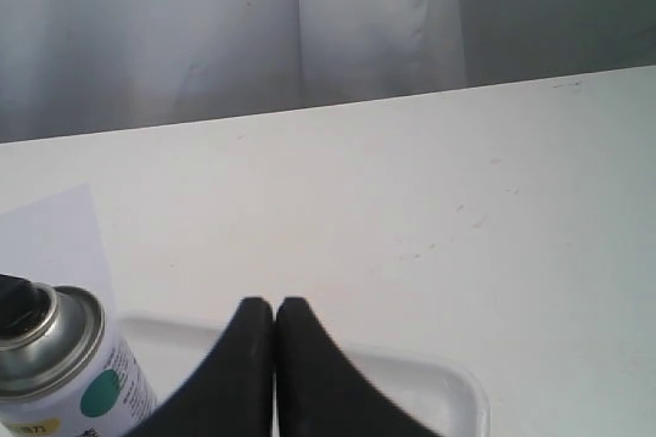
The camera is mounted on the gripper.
(1) Lateral shift needed to align the end effector with the tray at 432,388 in m? Reply in plain English.
Solution: Relative to the jaws, the side-to-side position of the tray at 432,388 is 0.098 m right.
(2) What is the Euclidean distance from the gripper fingertips to the can at 54,370 in m? Reply in plain English.
Solution: The gap between the jaw tips and the can at 54,370 is about 0.147 m.
(3) How far ahead of your fingertips is the tray at 432,388, counting only the way the gripper faces in m? Reply in plain English.
Solution: Ignoring sideways offset, the tray at 432,388 is ahead of the fingertips along the tool axis by 0.190 m.
(4) Distance the end effector must still advance to draw even with the paper at 45,240 in m? Reply in plain English.
Solution: For the fingertips to be even with the paper at 45,240, the arm must advance 0.374 m.
(5) In the wrist cam, what up/down offset separates the end effector's pointing axis from the tray at 432,388 in m? Reply in plain English.
Solution: According to the wrist camera, the tray at 432,388 sits relative to the claw's center line at 0.147 m down.
(6) Measure the sideways offset of the paper at 45,240 from the jaws. (Unit: m) Reply in plain English.
Solution: To be in line with the paper at 45,240, the fingertips should slide 0.185 m left.
